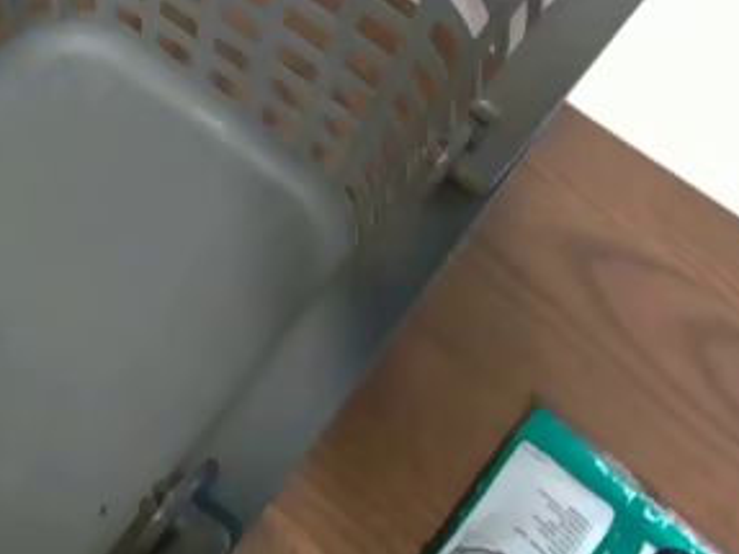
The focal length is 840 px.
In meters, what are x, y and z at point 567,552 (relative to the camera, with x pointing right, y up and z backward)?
(0.099, -0.140, -0.431)

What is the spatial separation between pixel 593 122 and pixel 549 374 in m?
0.19

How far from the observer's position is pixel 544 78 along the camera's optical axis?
219 mm

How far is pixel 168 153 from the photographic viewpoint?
0.48m

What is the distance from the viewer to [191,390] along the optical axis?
0.43m

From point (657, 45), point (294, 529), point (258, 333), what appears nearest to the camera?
point (294, 529)

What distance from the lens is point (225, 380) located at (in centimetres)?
43.1

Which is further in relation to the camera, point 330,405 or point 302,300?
point 302,300

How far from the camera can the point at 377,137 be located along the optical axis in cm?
42.7

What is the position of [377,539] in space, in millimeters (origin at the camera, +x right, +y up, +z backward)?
(3, -133, -423)

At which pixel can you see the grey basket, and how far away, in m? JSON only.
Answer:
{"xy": [55, 220], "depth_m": 0.445}

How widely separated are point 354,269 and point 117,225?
0.29 meters

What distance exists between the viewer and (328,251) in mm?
476

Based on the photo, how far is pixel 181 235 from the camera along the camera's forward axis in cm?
46.0

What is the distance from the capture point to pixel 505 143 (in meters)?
0.21

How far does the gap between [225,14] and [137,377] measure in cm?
19.2

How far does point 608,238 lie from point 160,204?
0.912ft

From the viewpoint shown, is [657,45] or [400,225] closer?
[400,225]
